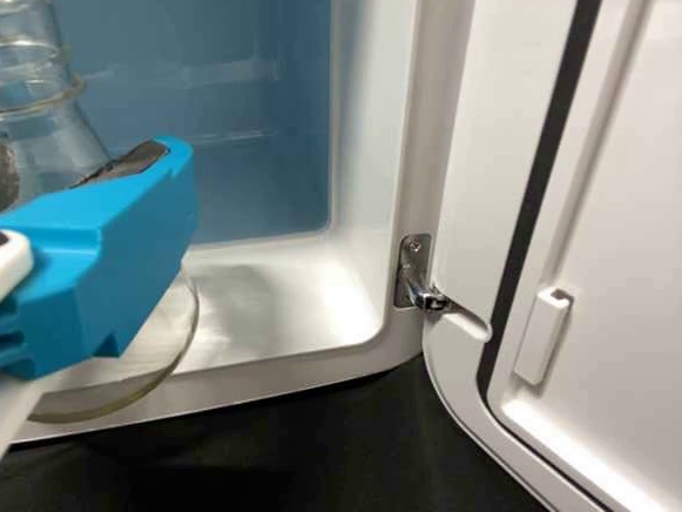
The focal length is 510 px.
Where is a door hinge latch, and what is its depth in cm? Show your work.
Pixel: (412, 289)
Edge pixels: (422, 234), (422, 309)
Span in the image = 309 - 234 = 75 px
Actual span ≈ 2.7 cm
Distance from the camera = focal length * actual span / span in the image = 510 * 2.7 / 75 = 18.4 cm
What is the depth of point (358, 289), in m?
0.229
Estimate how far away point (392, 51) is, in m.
0.163
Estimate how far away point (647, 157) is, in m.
0.118
